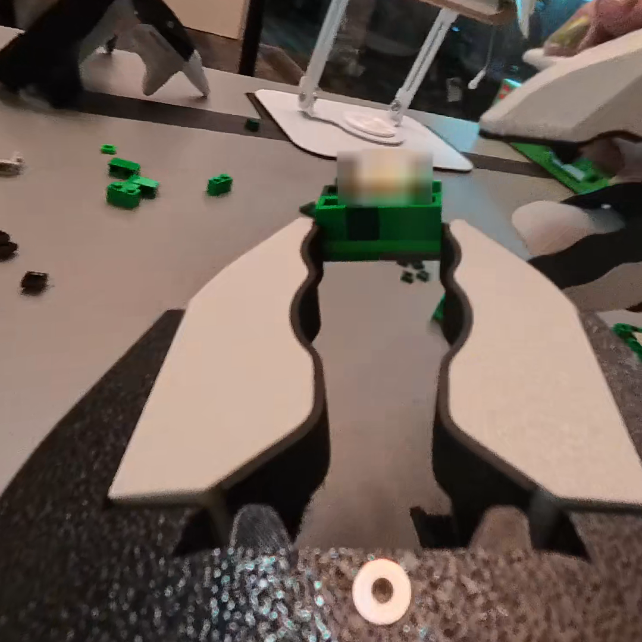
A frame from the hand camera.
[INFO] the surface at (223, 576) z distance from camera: 5.6 cm
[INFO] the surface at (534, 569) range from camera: 5.3 cm
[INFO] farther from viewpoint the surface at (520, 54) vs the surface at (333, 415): the surface at (520, 54)
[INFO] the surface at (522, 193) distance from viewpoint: 50.5 cm
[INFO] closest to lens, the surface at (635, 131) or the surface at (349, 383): the surface at (635, 131)
